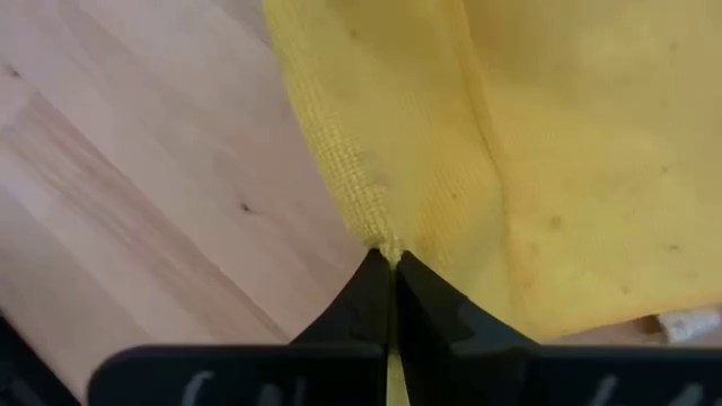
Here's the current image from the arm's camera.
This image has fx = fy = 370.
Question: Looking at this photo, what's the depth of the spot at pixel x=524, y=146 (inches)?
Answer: The camera is 5.8 inches from the spot at pixel x=524, y=146.

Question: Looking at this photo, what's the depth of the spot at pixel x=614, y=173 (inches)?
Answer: The camera is 5.7 inches from the spot at pixel x=614, y=173.

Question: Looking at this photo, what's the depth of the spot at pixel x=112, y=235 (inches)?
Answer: The camera is 7.0 inches from the spot at pixel x=112, y=235.

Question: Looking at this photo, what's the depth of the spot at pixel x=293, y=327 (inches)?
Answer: The camera is 6.5 inches from the spot at pixel x=293, y=327.

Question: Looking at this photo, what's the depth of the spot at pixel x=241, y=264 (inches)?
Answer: The camera is 6.7 inches from the spot at pixel x=241, y=264.

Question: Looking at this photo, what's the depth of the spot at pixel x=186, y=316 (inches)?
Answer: The camera is 6.7 inches from the spot at pixel x=186, y=316.

